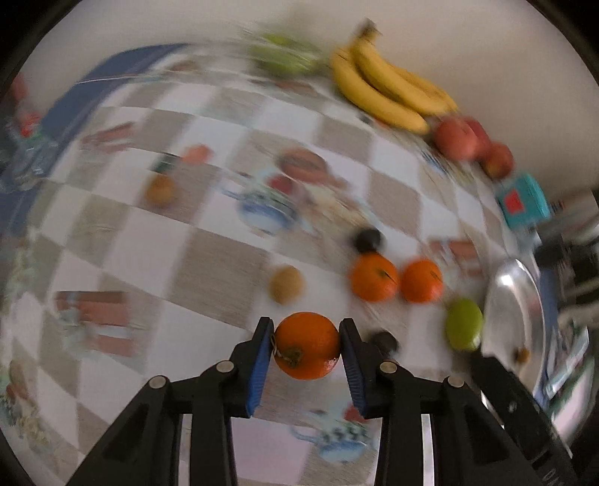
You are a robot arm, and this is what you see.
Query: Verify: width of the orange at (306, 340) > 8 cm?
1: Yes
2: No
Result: 2
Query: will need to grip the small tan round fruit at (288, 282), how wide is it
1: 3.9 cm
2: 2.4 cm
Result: 2
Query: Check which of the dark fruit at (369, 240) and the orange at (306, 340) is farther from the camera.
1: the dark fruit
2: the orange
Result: 1
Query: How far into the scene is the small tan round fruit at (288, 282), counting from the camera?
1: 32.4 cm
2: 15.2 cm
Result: 2
